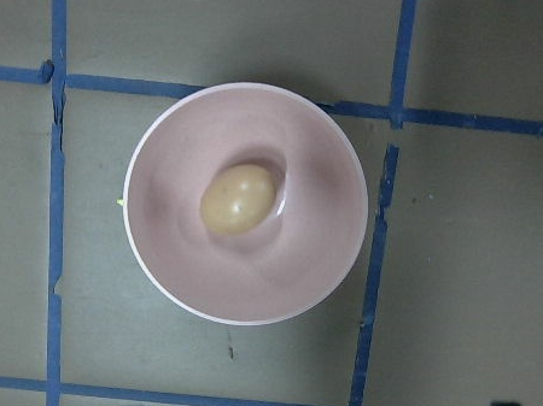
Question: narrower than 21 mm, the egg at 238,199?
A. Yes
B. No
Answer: B. No

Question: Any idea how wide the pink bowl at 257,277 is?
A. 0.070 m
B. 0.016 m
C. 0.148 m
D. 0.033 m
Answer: C. 0.148 m

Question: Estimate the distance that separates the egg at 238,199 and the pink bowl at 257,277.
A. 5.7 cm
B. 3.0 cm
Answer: A. 5.7 cm

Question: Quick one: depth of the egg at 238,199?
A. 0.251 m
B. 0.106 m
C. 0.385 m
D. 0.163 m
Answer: C. 0.385 m

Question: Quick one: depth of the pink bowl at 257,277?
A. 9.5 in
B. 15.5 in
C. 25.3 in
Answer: B. 15.5 in

